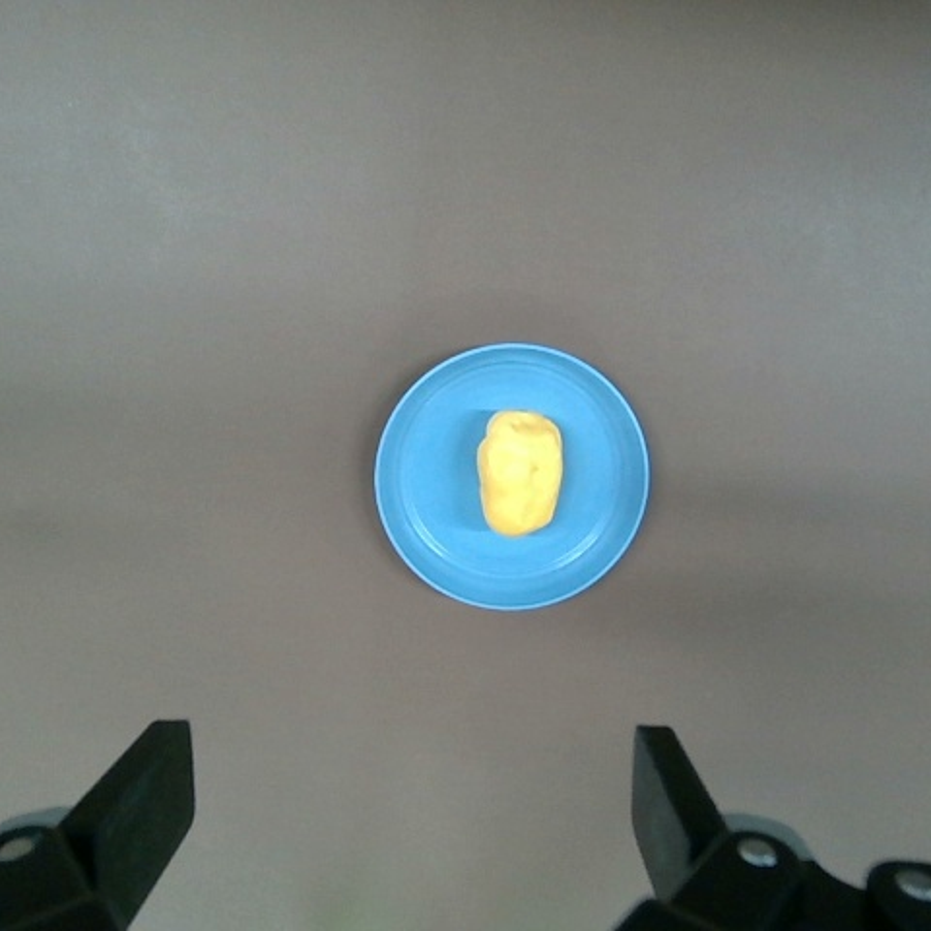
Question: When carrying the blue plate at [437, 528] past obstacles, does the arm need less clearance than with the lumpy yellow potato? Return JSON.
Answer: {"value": "no"}

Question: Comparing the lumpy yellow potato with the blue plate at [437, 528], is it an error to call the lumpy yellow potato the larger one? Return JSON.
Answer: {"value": "yes"}

